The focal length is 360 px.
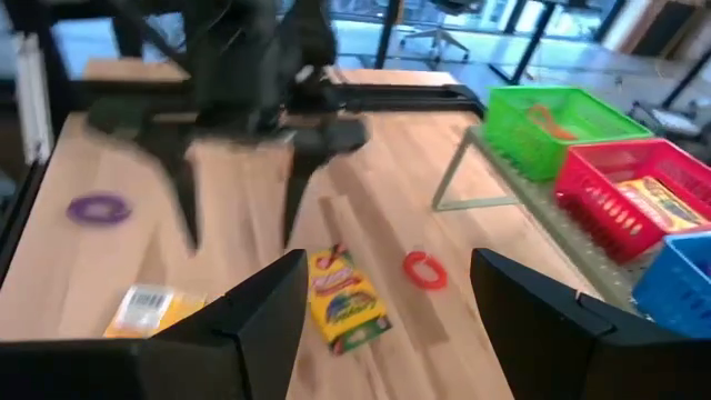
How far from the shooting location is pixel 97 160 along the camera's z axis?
1.501 ft

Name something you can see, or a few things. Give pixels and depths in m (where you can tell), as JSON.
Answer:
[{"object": "crayon box", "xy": [341, 295], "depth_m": 0.377}, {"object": "red band", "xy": [422, 268]}]

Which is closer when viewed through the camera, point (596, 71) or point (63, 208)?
point (63, 208)

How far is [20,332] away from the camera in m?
0.300

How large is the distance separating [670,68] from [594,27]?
86.7cm

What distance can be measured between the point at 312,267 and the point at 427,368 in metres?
0.155

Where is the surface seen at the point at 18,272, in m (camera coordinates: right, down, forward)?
(-0.327, 0.072, 0.336)

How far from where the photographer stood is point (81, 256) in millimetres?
360

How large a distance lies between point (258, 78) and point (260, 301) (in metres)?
0.163

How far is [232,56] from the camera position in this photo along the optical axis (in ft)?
0.651

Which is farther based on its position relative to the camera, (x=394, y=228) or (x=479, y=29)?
(x=479, y=29)

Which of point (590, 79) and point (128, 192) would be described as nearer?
point (128, 192)

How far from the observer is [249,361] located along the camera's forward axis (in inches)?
2.44

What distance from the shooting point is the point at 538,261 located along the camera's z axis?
48.5 cm

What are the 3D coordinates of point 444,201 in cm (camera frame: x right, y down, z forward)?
(12.1, 0.7, 53.8)

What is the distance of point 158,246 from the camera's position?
15.24 inches

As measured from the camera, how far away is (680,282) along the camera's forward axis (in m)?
0.239

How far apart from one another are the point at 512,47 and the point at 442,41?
79.7cm
